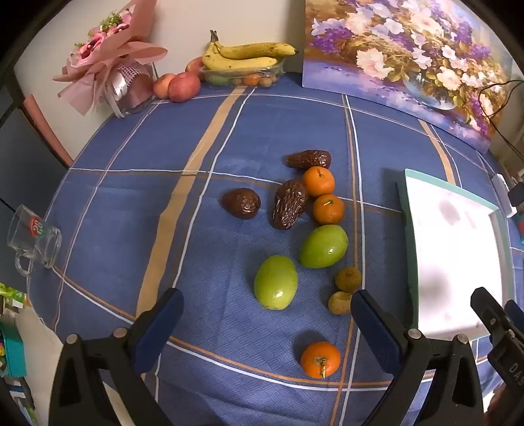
<question>Suppose someone rolled the red fruit near (184, 86) directly at the green fruit near (277, 278). Would it head toward the right or left of the photo?</question>
<answer>right</answer>
<question>If the two objects were slid sideways until they lined up along the camera's line of sight, which would block the other from view, the red fruit near (184, 86) or the green fruit near (277, 278)?</question>
<answer>the green fruit</answer>
<question>Pick the item nearer the photo's right edge: the green fruit near (277, 278) or the red fruit near (184, 86)?</question>
<answer>the green fruit</answer>
<question>Would a student be correct in claiming the camera is closer to the red fruit near (184, 86) than to the green fruit near (277, 278)?</question>
<answer>no</answer>
